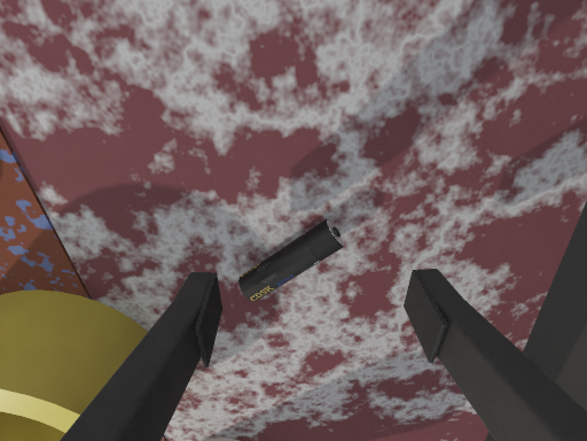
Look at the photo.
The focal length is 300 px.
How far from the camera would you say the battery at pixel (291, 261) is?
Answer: Roughly 12.9 centimetres.
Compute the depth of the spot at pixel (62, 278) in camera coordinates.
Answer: Roughly 14.5 centimetres.
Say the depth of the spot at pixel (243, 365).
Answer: Roughly 18.3 centimetres.
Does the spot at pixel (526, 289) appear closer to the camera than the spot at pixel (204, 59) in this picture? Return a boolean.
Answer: False
